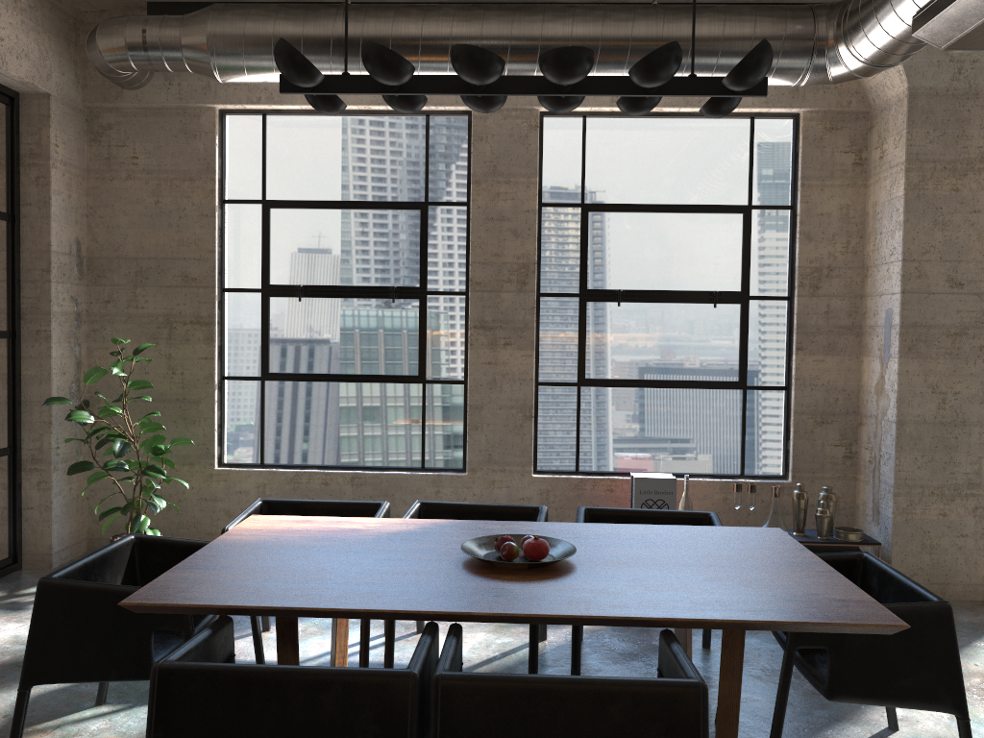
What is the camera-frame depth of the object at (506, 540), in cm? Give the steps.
Edges: (507, 534), (507, 560)
Real size parallel to the image plane ≈ 9.9 cm
Size in the image = 560 − 534 = 26 px
Focal length ≈ 850 px
Distance from the camera = focal length × real size ÷ size in the image = 850 × 9.9 ÷ 26 = 323.7 cm
